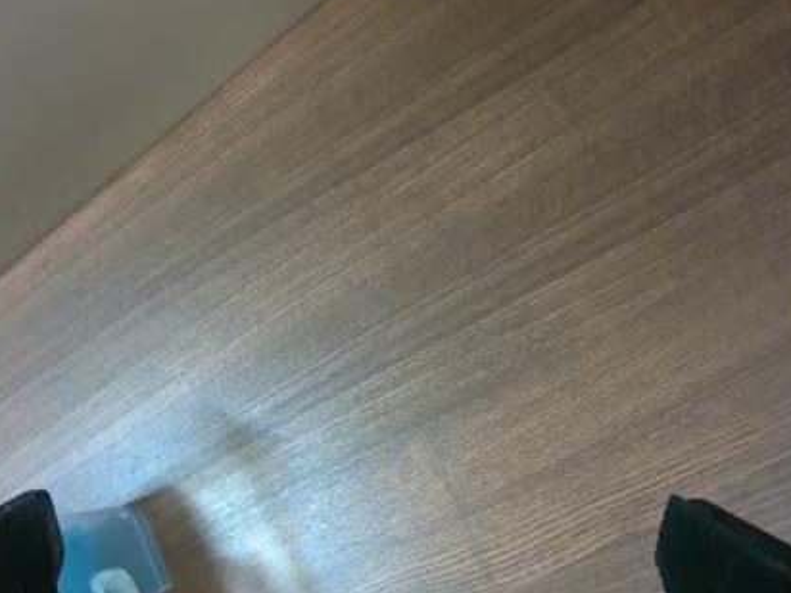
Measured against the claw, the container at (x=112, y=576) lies left.
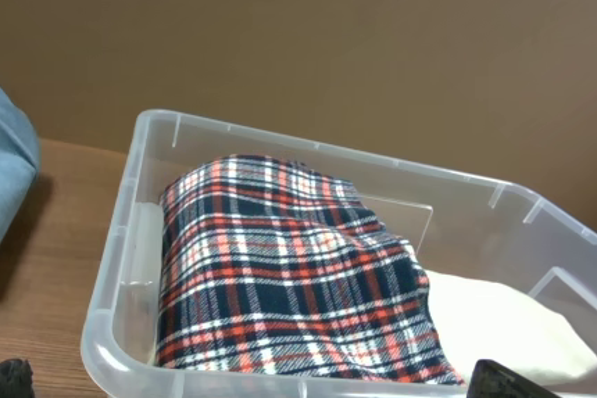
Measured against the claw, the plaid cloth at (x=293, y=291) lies right.
